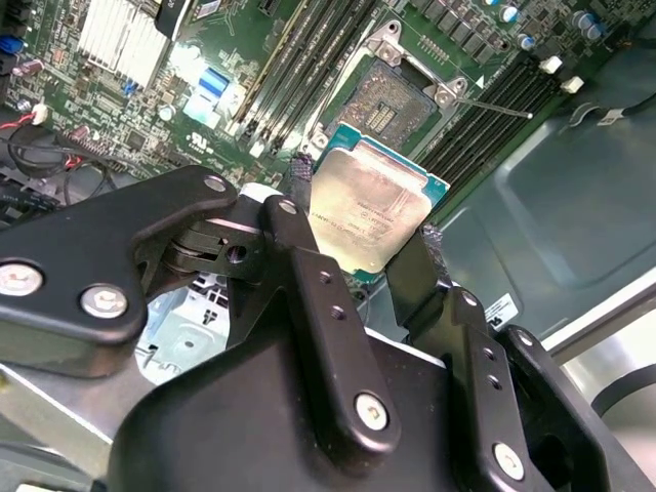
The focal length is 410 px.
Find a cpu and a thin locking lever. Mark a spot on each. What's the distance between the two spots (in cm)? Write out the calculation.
Cpu: pixel (368, 211), depth: about 14.3 cm
Thin locking lever: pixel (497, 108), depth: about 26.6 cm
Difference in the image plane: about 12.5 cm
Depth difference = 26.6 - 14.3 = 12.3 cm
Distance = sqrt(difference in the image plane^2 + depth difference^2) = sqrt(12.5^2 + 12.3^2) = 17.5 cm
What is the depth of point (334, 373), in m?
0.06
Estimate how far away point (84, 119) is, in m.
0.28
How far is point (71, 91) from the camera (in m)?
0.27
